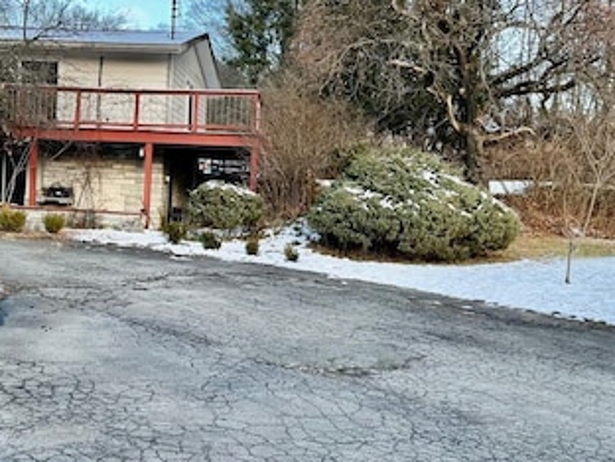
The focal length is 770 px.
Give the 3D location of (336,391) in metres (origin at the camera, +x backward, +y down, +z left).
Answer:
(-5.31, 1.08, -0.18)

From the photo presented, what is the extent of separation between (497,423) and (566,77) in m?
15.0

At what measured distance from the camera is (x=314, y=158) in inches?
636

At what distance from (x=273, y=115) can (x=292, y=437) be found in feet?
40.7

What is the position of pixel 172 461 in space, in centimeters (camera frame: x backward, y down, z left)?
(-377, 112, 67)

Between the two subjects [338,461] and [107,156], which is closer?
[338,461]

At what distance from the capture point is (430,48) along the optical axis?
17262 mm

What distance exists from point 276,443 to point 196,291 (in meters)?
5.06

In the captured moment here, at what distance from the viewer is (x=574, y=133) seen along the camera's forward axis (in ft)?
62.3

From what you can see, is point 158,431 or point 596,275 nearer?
point 158,431

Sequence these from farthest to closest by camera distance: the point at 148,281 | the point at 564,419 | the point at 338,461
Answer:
the point at 148,281, the point at 564,419, the point at 338,461

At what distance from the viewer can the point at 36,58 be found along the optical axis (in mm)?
17037

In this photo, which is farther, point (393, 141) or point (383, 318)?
point (393, 141)

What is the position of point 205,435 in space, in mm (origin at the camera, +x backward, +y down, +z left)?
(-4194, 1106, 557)

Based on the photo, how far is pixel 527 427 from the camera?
492cm

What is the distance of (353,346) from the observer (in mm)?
6817

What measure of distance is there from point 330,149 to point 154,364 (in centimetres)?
1123

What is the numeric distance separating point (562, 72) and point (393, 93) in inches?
154

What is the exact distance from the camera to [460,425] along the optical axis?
482 centimetres

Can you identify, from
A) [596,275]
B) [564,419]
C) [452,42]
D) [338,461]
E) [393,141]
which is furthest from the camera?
[393,141]

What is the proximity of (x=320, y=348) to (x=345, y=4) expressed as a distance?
12.6 m

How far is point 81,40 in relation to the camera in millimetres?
17596

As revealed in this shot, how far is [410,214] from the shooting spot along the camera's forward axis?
522 inches
